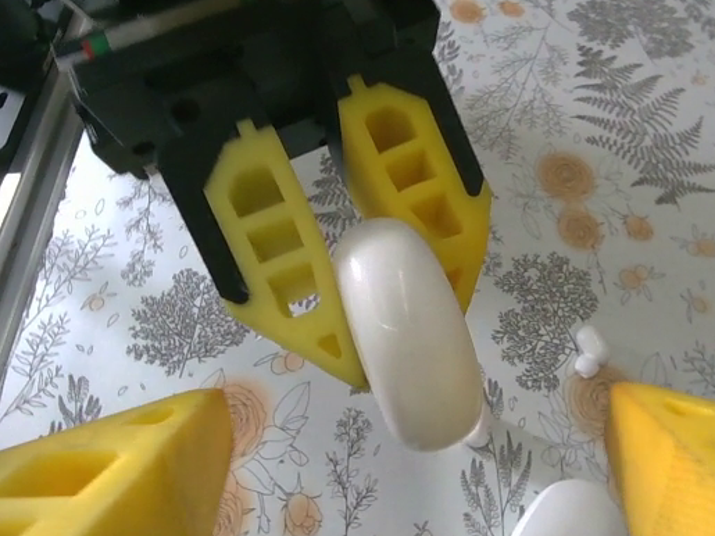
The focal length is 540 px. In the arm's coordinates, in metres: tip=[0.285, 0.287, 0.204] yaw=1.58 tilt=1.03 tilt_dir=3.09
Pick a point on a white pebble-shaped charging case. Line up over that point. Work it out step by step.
White pebble-shaped charging case: at (401, 333)
Going straight down, the gripper lands at: (417, 417)
Error right in the picture: about -0.004 m
Error up in the picture: about 0.013 m
Picture right, in the arm's axes = (cos(yaw), sin(yaw)) = (cos(1.58), sin(1.58)) = (-0.009, 1.000)
Picture up, in the arm's axes = (-sin(yaw), cos(yaw)) = (-1.000, -0.009)
Move = error right * picture right + error up * picture up = -0.004 * (-0.009, 1.000) + 0.013 * (-1.000, -0.009) = (-0.013, -0.004) m
New position = tip + move = (0.285, 0.287) + (-0.013, -0.004) = (0.272, 0.283) m
Length of the move = sqrt((-0.013)^2 + (-0.004)^2) = 0.014 m
Lined up before the move (within 0.02 m)? 0.014 < 0.02, so yes
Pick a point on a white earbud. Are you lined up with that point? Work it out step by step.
White earbud: at (587, 350)
Going straight down, the gripper lands at: (417, 417)
Error right in the picture: about 0.112 m
Error up in the picture: about 0.074 m
Picture right, in the arm's axes = (cos(yaw), sin(yaw)) = (cos(1.58), sin(1.58)) = (-0.009, 1.000)
Picture up, in the arm's axes = (-sin(yaw), cos(yaw)) = (-1.000, -0.009)
Move = error right * picture right + error up * picture up = 0.112 * (-0.009, 1.000) + 0.074 * (-1.000, -0.009) = (-0.075, 0.111) m
New position = tip + move = (0.285, 0.287) + (-0.075, 0.111) = (0.210, 0.398) m
Length of the move = sqrt((-0.075)^2 + 0.111^2) = 0.134 m
Lined up (within 0.02 m)? 0.134 >= 0.02, so no
